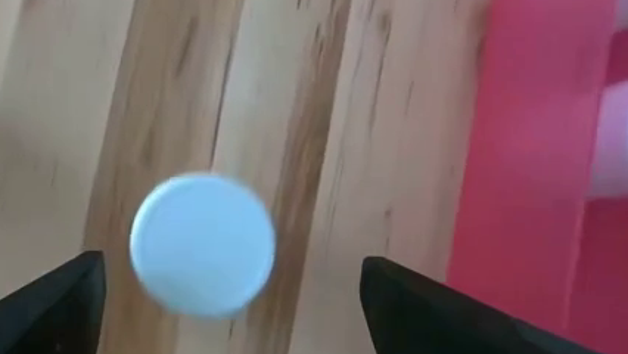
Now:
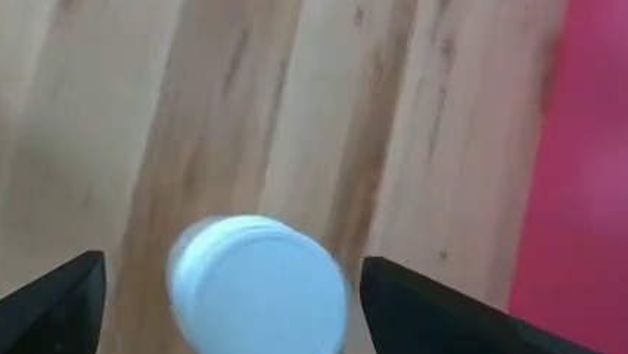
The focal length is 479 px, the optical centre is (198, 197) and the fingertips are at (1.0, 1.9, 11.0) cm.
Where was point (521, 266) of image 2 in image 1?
[460, 218]
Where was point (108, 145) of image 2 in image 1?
[72, 129]
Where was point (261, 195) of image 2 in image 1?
[214, 166]
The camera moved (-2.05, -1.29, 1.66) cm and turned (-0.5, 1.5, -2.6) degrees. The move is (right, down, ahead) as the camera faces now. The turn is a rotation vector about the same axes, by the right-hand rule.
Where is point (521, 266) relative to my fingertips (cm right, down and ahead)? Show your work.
Match in image 1: (460, 218)
Lens distortion: small
Corrected for the turn = (460, 218) rotated by (0.5, -1.5, 2.6) degrees = (443, 225)
Parallax in x = 443 - 521 = -78 px
Pixels from centre = 443 - 198 = 245 px
Depth = (focal length * move right - pixels from centre * move ahead) / parallax = (479 * (-2.05) - 245 * 1.66) / (-78) = (-981.95 - 406.7) / (-78) = -1388.65 / (-78) = 17.8 cm
Right of the camera ~ 12.2 cm
Down from the camera ~ 2.6 cm
Offset = (right, down, depth) - fingertips = (12.2, 2.6, 17.8) - (1.0, 1.9, 11.0) = (11.2, 0.7, 6.8) cm
Would closing now pinch that exact spot? no
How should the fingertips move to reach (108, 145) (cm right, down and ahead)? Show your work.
Match in image 1: (72, 129)
Lens distortion: small
Corrected for the turn = (72, 129) rotated by (0.5, -1.5, 2.6) degrees = (62, 118)
Parallax in x = 62 - 108 = -46 px
Pixels from centre = 62 - 198 = -136 px
Depth = (focal length * move right - pixels from centre * move ahead) / parallax = (479 * (-2.05) - (-136) * 1.66) / (-46) = (-981.95 - (-225.76)) / (-46) = -756.19 / (-46) = 16.4 cm
Right of the camera = (x - centre x) * depth / focal length = (108 - 198) * 16.4 / 479 = -3.1 cm
Down from the camera = (y - centre y) * depth / focal length = (145 - 197) * 16.4 / 479 = -1.8 cm
Offset = (right, down, depth) - fingertips = (-3.1, -1.8, 16.4) - (1.0, 1.9, 11.0) = (-4.1, -3.7, 5.4) cm
Would closing now pinch that exact spot? no
